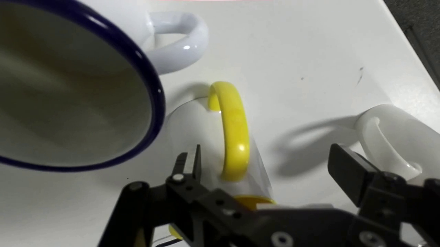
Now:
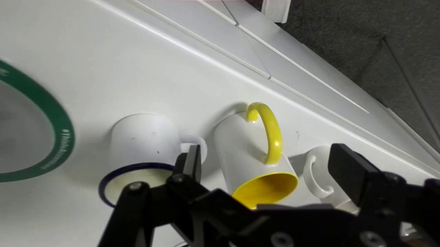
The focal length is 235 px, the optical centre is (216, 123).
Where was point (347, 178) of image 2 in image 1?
on the gripper
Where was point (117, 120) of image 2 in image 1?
out of view
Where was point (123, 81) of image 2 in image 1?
out of view
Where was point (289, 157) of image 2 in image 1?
[334, 121]
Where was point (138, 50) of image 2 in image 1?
out of view
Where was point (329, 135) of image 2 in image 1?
[405, 86]
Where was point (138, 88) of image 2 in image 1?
out of view
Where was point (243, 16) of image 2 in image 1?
out of view
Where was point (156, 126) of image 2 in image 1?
out of view
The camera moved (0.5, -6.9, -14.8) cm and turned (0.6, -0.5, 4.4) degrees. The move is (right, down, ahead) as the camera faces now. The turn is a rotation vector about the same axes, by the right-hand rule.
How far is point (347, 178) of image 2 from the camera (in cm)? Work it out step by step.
In image 1: it moves with the camera, so can't triangulate
Depth by eye: about 13.9 cm
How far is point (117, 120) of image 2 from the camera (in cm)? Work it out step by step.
In image 1: out of view, so can't triangulate
Depth by eye: about 27.0 cm
